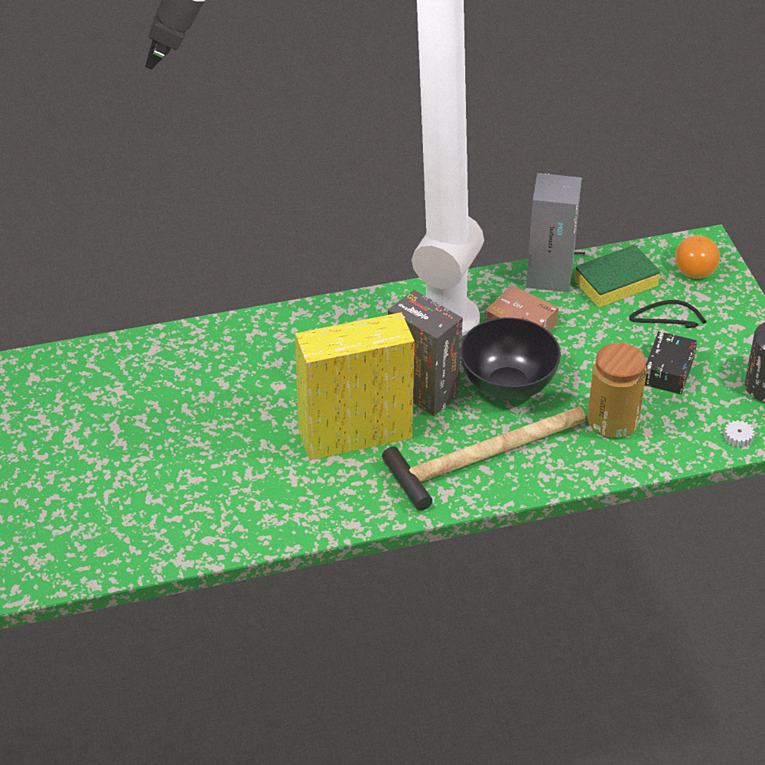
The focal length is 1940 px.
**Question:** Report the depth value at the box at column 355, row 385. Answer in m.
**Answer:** 2.76

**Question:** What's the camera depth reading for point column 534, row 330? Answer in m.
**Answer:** 2.96

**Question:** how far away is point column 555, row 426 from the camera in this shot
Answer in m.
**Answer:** 2.86

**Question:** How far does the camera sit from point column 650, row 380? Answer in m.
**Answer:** 2.94

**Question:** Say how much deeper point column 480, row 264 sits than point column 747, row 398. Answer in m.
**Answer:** 1.43

